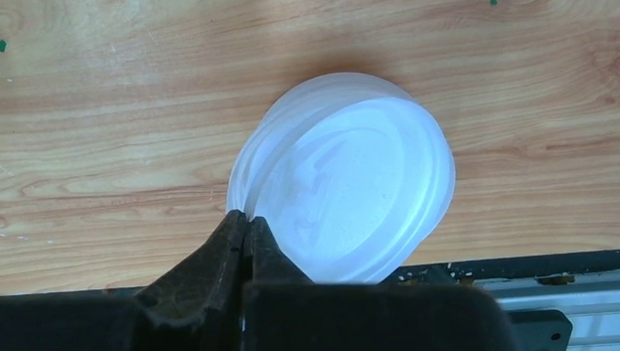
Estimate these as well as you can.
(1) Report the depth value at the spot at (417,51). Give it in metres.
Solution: 0.213 m
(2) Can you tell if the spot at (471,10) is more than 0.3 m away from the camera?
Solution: no
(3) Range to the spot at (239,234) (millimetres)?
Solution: 117 mm
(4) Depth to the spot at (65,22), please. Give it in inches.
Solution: 7.4 in
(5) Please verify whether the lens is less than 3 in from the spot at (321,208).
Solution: no
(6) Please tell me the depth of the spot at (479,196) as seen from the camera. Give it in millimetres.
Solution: 254 mm
